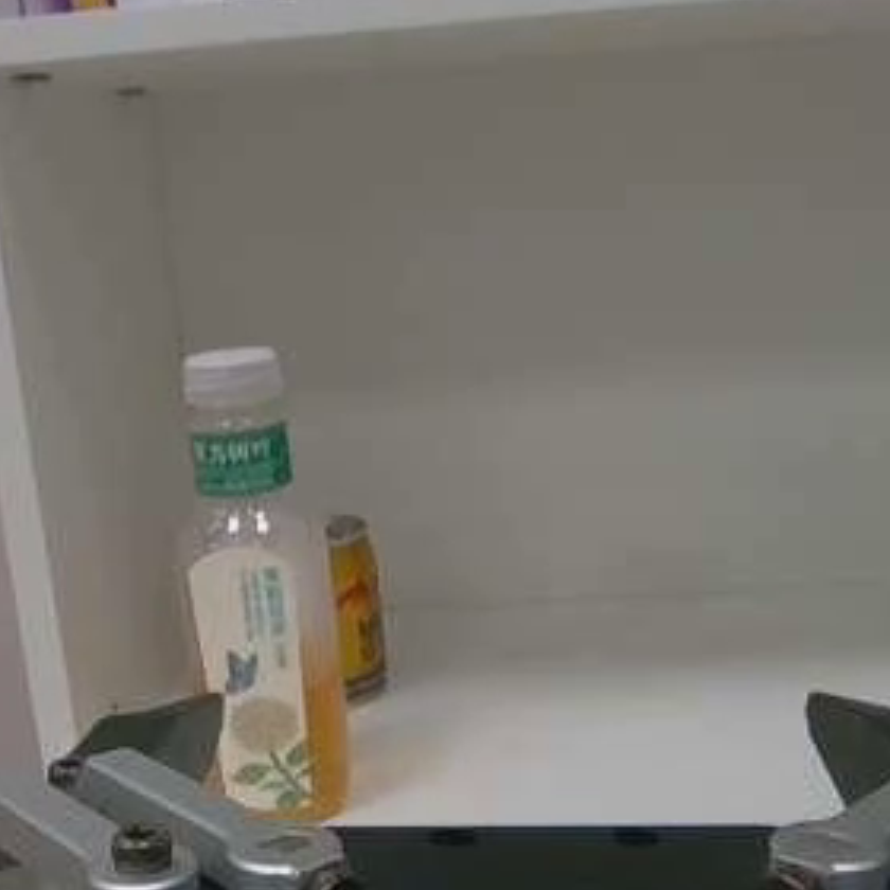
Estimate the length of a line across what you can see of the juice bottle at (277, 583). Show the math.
True size: about 6.0 cm
Edge pixels: (185, 595), (330, 577)
Size in the image = sqrt((330 - 185)^2 + (595 - 577)^2) = 146 px
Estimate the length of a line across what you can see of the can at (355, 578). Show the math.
True size: about 9.5 cm
Edge pixels: (350, 515), (365, 695)
Size in the image = sqrt((365 - 350)^2 + (695 - 515)^2) = 181 px
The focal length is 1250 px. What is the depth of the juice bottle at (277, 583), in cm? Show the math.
Depth = focal length * true size / size in the image = 1250 * 6.0 / 146 = 51.4 cm
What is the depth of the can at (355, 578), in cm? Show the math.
Depth = focal length * true size / size in the image = 1250 * 9.5 / 181 = 65.6 cm
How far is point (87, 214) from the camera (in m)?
0.615
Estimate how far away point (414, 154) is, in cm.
72.8
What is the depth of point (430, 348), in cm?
75.3
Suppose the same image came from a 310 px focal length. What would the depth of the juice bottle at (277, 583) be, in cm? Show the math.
Depth = focal length * true size / size in the image = 310 * 6.0 / 146 = 12.7 cm
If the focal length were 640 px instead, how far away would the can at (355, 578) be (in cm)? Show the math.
Depth = focal length * true size / size in the image = 640 * 9.5 / 181 = 33.6 cm
